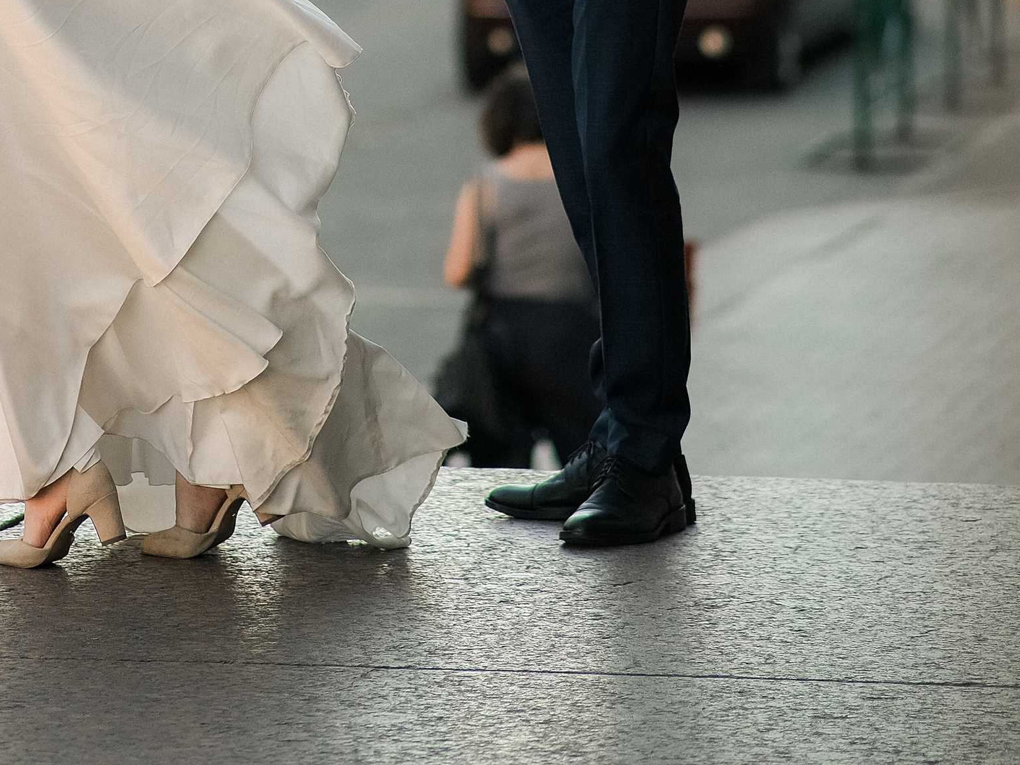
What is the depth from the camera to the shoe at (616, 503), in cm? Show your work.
Edges: (564, 522), (687, 522)
Physical size across the view ≈ 16.7 cm
Apparent size = 687 - 564 = 123 px
Focal length ≈ 8990 px
Depth = focal length · physical size / apparent size = 8990 · 16.7 / 123 = 1220.6 cm
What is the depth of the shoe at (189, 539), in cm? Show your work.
Edges: (140, 551), (244, 495)
Physical size across the view ≈ 15.8 cm
Apparent size = √((244 - 140)² + (551 - 495)²) = 118 px
Depth = focal length · physical size / apparent size = 8990 · 15.8 / 118 = 1203.7 cm
